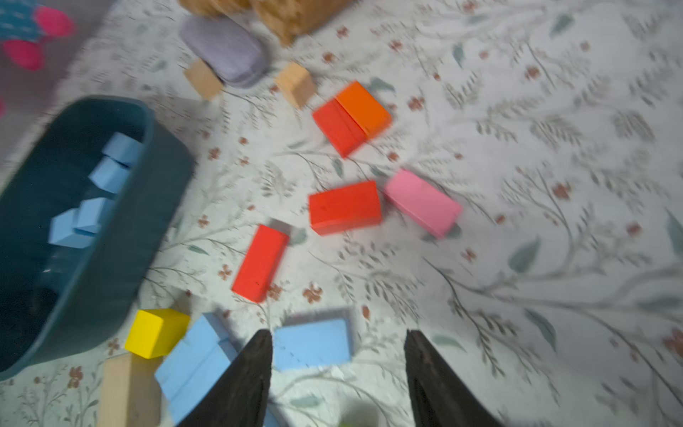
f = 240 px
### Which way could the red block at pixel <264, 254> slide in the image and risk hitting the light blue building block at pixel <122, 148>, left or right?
Left.

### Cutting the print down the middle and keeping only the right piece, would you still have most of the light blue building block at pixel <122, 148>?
No.

